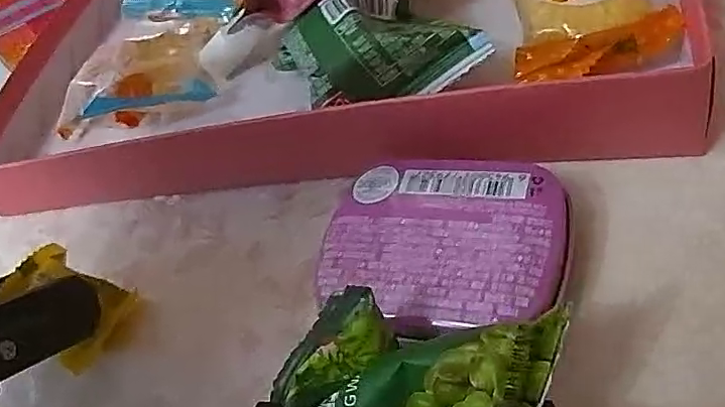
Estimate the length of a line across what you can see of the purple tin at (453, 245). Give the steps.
True size ≈ 5.8 cm
Edge pixels: (321, 245), (569, 245)
Size in pixels = 569 - 321 = 248 px
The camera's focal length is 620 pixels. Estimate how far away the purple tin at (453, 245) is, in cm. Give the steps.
Distance = focal length · true size / size in pixels = 620 · 5.8 / 248 = 14.5 cm
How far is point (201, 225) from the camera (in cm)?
18.8
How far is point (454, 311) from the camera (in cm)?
12.9
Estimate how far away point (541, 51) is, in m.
0.163
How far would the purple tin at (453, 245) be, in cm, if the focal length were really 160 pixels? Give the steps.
Distance = focal length · true size / size in pixels = 160 · 5.8 / 248 = 3.7 cm
